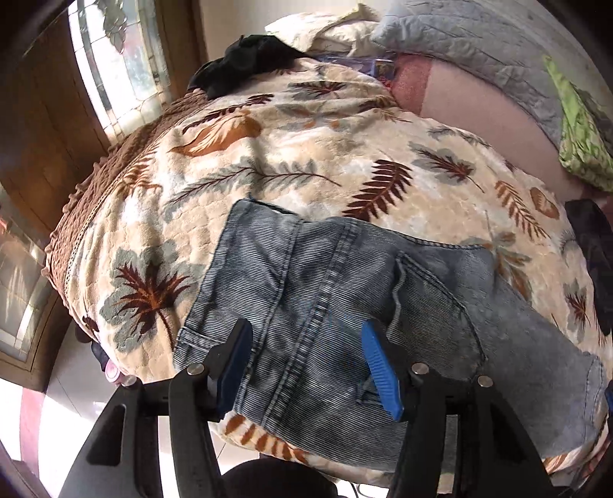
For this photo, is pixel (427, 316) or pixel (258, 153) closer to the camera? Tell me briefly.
Pixel (427, 316), by the look of it.
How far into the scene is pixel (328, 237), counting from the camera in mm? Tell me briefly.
It's roughly 189 millimetres from the lens.
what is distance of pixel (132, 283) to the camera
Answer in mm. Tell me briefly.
Roughly 207 millimetres from the viewpoint.
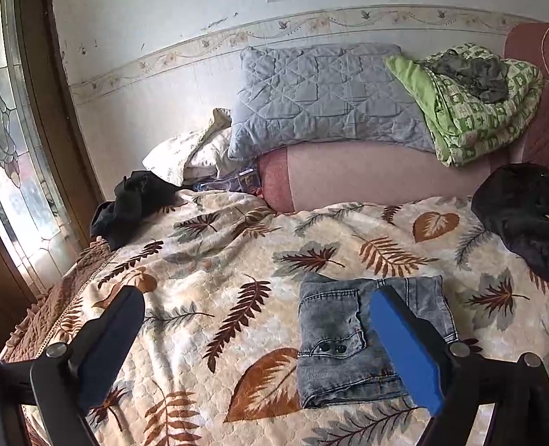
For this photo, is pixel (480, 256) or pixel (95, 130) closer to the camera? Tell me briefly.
Pixel (480, 256), by the look of it.
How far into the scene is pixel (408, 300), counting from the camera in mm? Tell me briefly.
It's roughly 408 millimetres from the lens.
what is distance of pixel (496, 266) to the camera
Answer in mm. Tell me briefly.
Roughly 465 millimetres from the viewpoint.
